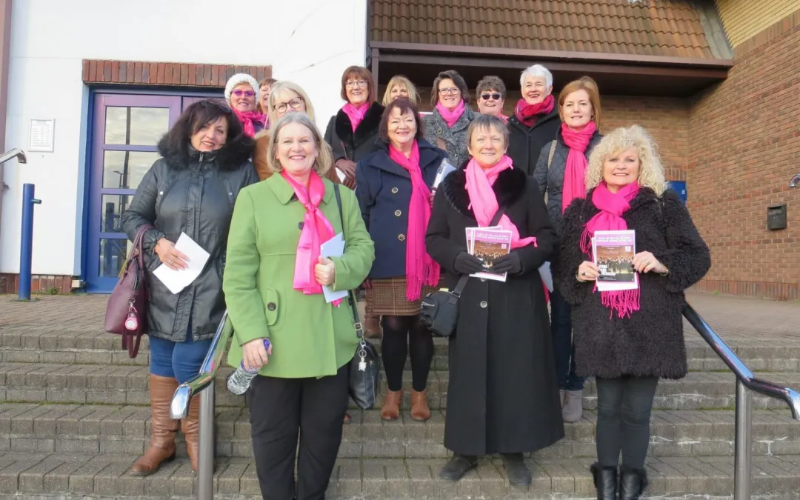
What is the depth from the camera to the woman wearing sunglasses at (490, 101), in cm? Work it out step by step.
Opposite edges: (483, 77), (507, 122)
Actual size across the view ~ 36.5 cm
Size in the image = sqrt((507 - 483)**2 + (122 - 77)**2) = 51 px
Focal length ~ 540 px
Distance = focal length * actual size / size in the image = 540 * 36.5 / 51 = 386.5 cm
